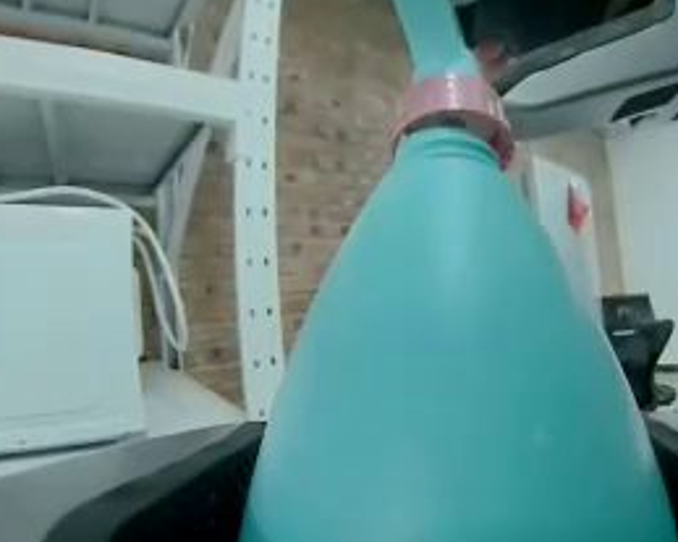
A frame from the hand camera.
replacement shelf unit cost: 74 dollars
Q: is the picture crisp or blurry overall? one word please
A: blurry
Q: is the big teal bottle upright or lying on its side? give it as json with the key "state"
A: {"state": "upright"}
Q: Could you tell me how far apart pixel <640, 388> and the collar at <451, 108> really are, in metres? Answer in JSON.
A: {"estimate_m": 2.222}
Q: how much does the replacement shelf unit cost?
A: the replacement shelf unit costs 74 dollars.
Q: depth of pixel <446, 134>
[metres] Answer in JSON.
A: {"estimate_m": 0.098}
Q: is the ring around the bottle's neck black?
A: no, it's pink
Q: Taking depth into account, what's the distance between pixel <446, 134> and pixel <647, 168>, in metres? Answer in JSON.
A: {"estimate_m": 4.106}
